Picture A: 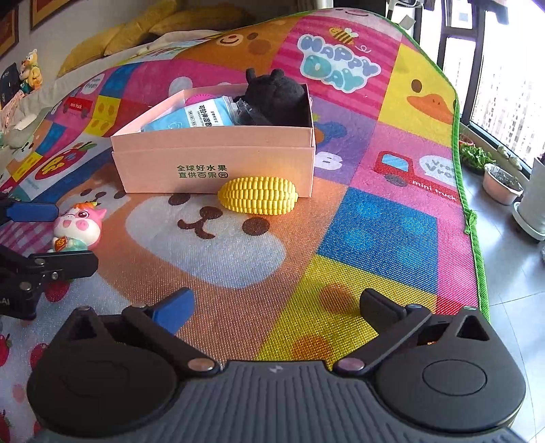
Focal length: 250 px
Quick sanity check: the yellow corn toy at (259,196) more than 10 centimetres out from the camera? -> Yes.
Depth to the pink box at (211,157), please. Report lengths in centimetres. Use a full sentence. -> From the lens, the pink box at (211,157) is about 20.7 centimetres away.
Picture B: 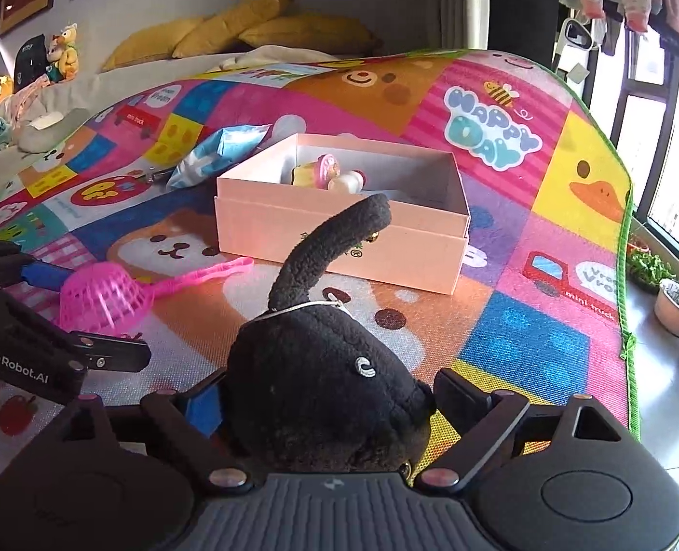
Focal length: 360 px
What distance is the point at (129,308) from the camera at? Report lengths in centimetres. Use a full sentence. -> In camera coordinates, the point at (129,308) has a depth of 20.0 centimetres.
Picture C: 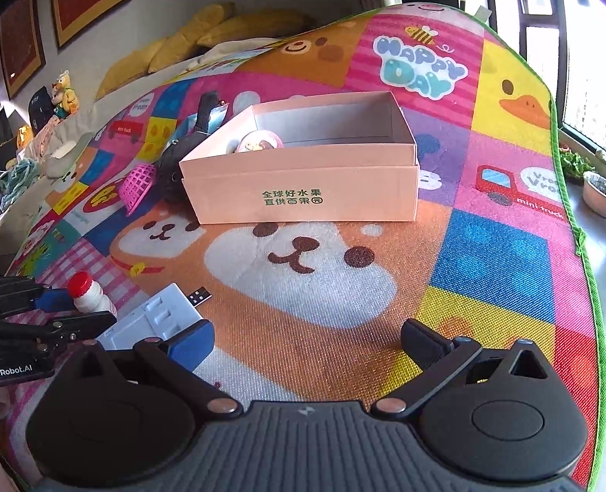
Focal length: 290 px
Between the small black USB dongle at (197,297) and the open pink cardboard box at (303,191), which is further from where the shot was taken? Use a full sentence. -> Between the open pink cardboard box at (303,191) and the small black USB dongle at (197,297), the object deeper in the scene is the open pink cardboard box.
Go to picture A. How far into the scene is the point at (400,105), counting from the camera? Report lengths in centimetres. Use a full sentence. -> The camera's distance to the point at (400,105) comes out to 35.3 centimetres.
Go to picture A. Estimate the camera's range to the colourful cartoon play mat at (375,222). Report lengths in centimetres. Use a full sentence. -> Measured from the camera, the colourful cartoon play mat at (375,222) is 20.7 centimetres away.
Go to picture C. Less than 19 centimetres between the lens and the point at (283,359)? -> Yes.
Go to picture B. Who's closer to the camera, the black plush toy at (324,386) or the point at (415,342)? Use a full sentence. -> Between the black plush toy at (324,386) and the point at (415,342), the one that comes first in depth is the black plush toy at (324,386).
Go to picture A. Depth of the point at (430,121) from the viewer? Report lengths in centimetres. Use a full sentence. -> The camera is separated from the point at (430,121) by 34.3 centimetres.
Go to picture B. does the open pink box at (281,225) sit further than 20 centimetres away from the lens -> Yes.
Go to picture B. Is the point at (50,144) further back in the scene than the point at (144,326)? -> Yes.
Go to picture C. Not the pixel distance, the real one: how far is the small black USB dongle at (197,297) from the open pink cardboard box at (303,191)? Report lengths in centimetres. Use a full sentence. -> The open pink cardboard box at (303,191) lies at a distance from the small black USB dongle at (197,297) of about 11.1 centimetres.
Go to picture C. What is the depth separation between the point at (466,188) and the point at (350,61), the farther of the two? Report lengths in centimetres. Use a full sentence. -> The point at (350,61) is farther from the camera than the point at (466,188) by 10.5 centimetres.
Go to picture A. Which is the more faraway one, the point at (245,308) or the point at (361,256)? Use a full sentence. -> Out of the point at (245,308) and the point at (361,256), the one further from the camera is the point at (361,256).
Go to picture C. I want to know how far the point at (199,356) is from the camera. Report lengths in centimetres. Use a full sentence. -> The point at (199,356) is at a depth of 10.6 centimetres.
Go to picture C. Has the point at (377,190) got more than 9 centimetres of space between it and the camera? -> Yes.
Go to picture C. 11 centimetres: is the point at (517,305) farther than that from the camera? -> Yes.
